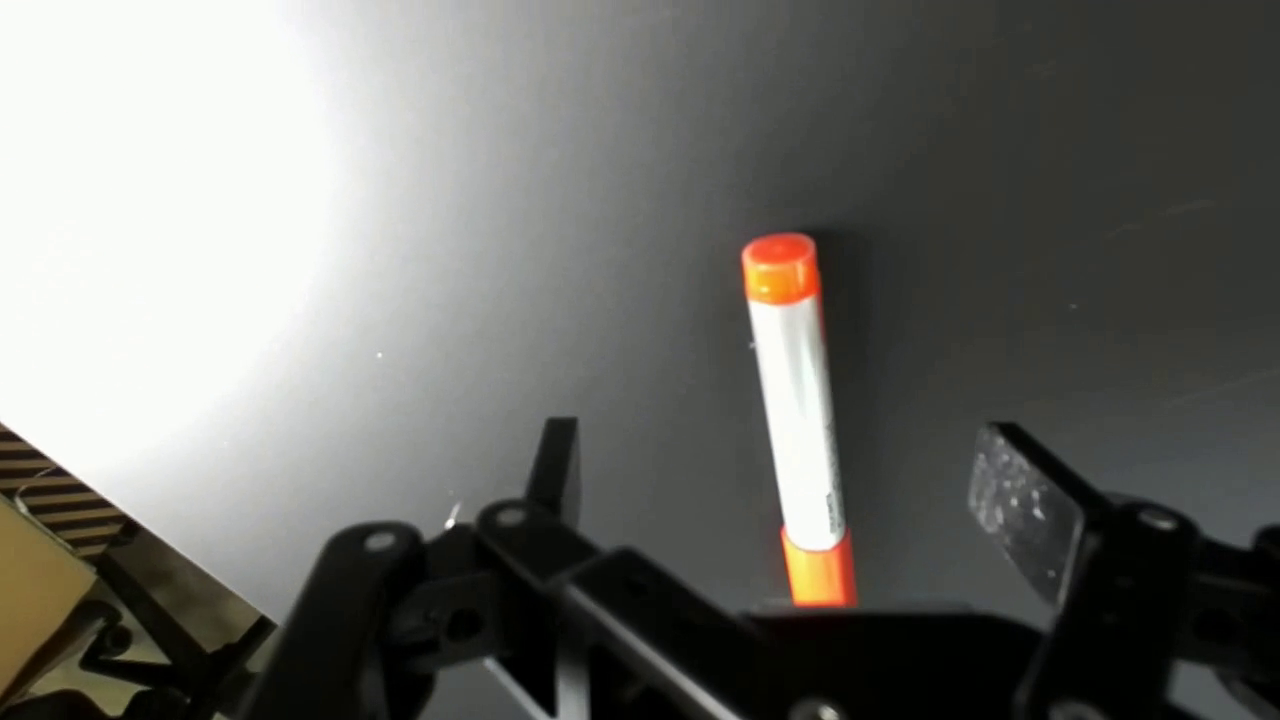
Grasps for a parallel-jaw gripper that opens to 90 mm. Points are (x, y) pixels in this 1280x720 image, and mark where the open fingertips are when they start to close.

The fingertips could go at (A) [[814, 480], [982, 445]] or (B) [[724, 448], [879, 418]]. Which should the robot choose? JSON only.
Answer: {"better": "B", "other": "finger_hits_object"}

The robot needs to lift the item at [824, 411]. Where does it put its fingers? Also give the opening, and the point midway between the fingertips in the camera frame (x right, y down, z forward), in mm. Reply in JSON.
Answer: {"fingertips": [[732, 448], [871, 425]], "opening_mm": 40, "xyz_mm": [46, 21, 213]}

